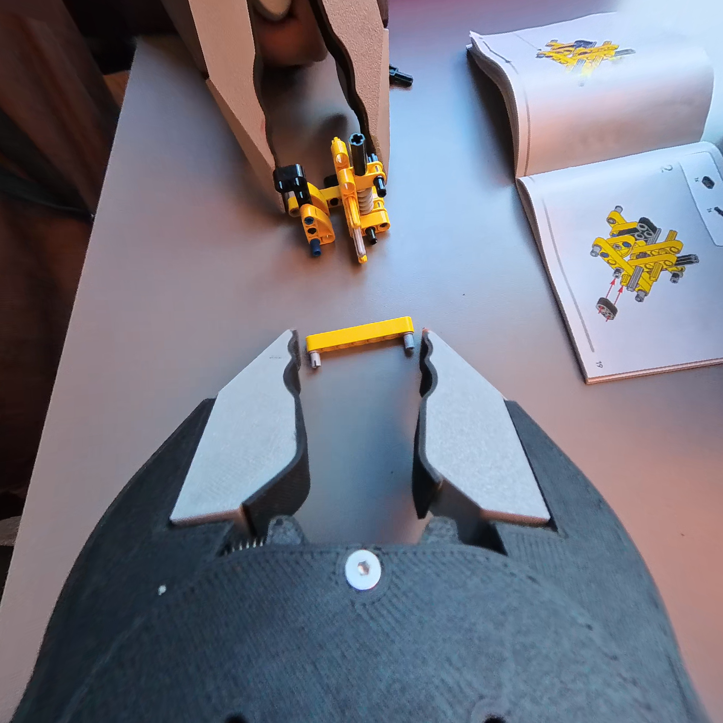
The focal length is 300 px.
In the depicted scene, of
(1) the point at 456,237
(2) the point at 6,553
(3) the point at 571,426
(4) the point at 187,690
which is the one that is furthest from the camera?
(2) the point at 6,553

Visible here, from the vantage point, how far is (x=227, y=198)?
7.61 inches

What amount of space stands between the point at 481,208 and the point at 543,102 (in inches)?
2.28

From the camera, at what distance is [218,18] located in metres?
0.134

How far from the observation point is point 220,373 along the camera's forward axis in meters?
0.162

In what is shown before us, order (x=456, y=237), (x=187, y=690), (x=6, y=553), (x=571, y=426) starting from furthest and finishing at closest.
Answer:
(x=6, y=553) → (x=456, y=237) → (x=571, y=426) → (x=187, y=690)

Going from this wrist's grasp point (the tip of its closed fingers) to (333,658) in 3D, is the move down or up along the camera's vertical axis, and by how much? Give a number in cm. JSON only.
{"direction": "down", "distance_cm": 5.4}

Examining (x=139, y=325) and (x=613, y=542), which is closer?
(x=613, y=542)

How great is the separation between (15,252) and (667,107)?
1.233 feet

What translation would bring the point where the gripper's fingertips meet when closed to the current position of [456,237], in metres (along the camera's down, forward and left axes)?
(-0.056, 0.017, -0.054)

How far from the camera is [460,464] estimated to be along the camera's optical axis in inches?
2.83

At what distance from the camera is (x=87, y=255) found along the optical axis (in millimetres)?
192

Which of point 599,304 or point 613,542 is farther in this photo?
point 599,304

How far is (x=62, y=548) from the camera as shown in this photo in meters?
0.146

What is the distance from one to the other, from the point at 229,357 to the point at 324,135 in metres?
0.157

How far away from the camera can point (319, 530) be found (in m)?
0.137

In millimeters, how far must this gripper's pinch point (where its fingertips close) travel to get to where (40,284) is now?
206

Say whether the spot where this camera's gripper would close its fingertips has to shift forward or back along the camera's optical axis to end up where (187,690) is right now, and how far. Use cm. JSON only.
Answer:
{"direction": "back", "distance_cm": 11.5}

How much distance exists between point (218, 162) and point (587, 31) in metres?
0.241

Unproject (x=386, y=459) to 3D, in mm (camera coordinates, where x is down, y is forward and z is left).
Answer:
(46, 143, -12)

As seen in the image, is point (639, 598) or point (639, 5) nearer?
point (639, 598)

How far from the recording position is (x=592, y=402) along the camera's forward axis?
14.0 cm

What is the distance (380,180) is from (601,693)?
0.170 meters

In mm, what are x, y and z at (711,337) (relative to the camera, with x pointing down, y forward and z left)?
(-11, 141, -162)

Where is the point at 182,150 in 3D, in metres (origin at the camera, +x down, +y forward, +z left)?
(-0.145, 0.208, 0.123)

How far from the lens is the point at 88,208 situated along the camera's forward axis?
0.213 metres

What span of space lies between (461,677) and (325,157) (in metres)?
0.234
